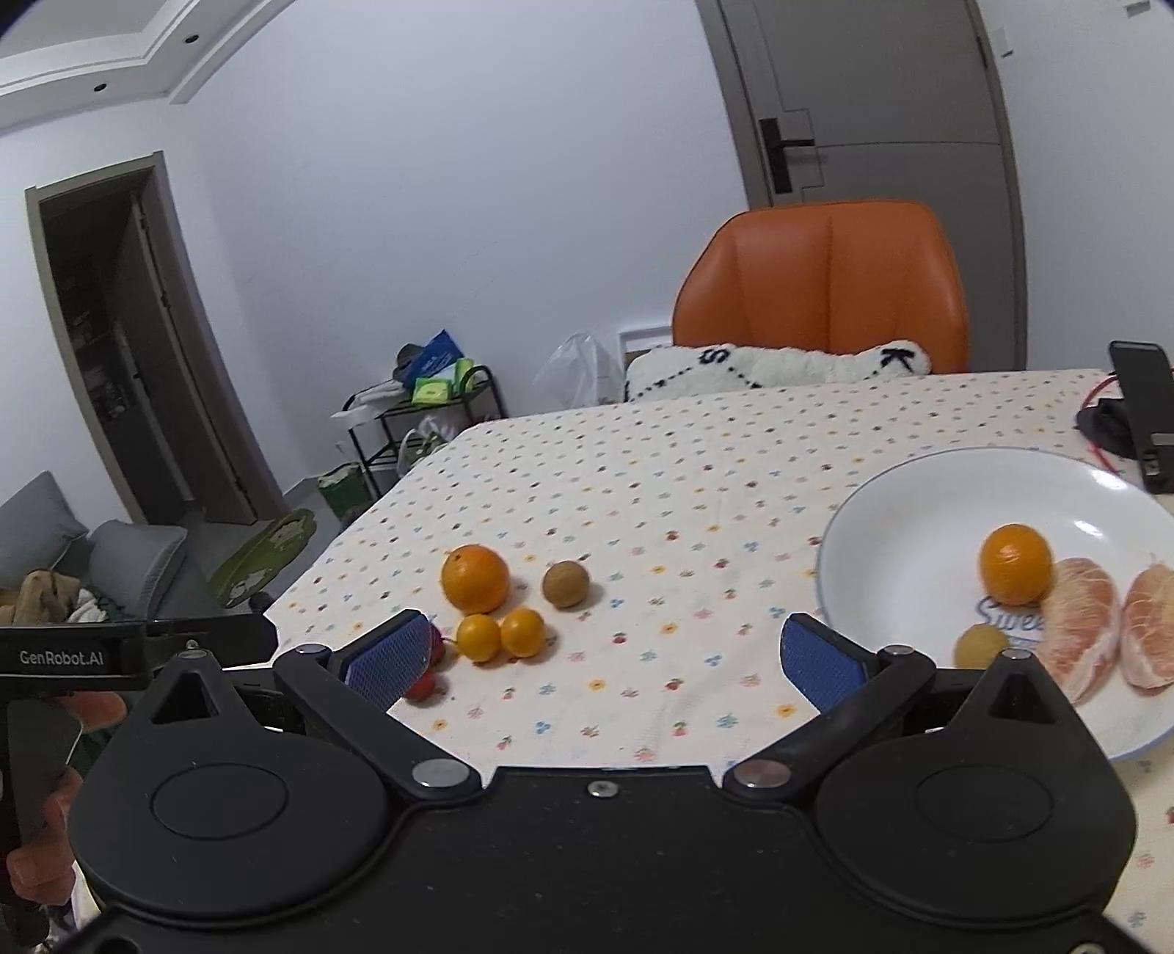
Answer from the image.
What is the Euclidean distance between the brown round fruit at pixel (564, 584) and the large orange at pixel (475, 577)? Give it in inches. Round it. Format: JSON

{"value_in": 2}

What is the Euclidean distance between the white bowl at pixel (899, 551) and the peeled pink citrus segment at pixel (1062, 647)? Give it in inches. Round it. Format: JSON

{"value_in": 4}

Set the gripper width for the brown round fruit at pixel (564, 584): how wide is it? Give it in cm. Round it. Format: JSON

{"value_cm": 3}

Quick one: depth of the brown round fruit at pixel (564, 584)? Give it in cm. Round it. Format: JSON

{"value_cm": 29}

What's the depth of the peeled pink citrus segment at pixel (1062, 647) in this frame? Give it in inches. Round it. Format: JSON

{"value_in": 6}

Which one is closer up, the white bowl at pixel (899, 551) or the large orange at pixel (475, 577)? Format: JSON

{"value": "white bowl"}

